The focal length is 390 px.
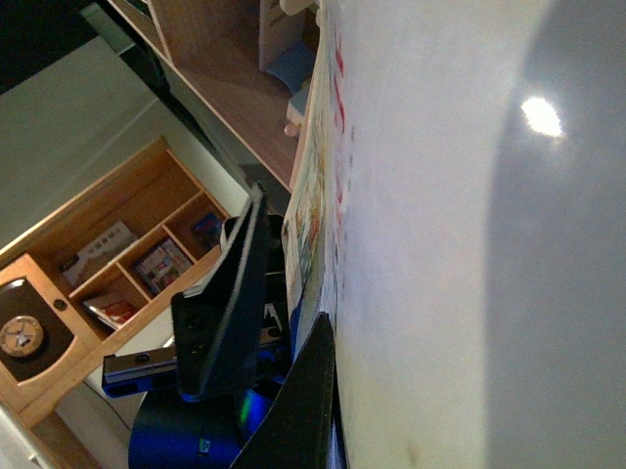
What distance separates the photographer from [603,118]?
49 millimetres

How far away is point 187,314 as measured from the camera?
17.8 centimetres

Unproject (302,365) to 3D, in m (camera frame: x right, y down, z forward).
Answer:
(-0.002, 0.025, 0.076)

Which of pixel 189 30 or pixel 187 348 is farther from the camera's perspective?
pixel 189 30

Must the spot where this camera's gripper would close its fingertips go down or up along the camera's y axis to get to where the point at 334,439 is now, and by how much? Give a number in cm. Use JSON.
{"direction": "down", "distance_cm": 2.1}

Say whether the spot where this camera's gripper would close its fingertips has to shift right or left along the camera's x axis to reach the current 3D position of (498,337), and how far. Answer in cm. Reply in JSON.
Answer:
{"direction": "right", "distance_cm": 2.0}

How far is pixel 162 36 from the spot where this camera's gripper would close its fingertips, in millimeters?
677

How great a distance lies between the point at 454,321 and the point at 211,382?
0.126m

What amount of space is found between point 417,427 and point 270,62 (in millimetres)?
718

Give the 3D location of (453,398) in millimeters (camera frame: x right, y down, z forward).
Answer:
(23, 26, 62)

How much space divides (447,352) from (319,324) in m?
0.031

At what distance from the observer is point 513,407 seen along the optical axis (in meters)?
0.055

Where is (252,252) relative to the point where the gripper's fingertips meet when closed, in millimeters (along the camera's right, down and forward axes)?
(-32, -17, 55)

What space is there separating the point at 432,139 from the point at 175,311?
148 millimetres

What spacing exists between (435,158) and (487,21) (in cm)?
2.3

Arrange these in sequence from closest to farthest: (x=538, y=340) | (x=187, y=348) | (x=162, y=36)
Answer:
(x=538, y=340) → (x=187, y=348) → (x=162, y=36)

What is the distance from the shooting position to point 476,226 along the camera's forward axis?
6.1 centimetres

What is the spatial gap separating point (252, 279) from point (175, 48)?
643mm

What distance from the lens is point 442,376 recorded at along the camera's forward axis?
6.5 cm

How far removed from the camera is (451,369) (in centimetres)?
6.3

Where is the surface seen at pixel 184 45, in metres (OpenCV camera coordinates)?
(-0.223, -0.336, 0.671)

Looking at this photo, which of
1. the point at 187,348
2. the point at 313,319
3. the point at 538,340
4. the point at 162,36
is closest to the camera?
the point at 538,340

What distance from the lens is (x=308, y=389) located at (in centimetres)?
7.0

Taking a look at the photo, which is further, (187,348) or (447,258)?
(187,348)

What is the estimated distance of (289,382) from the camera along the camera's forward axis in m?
0.072

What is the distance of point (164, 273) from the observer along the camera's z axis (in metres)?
1.611

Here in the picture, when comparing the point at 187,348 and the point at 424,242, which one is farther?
the point at 187,348
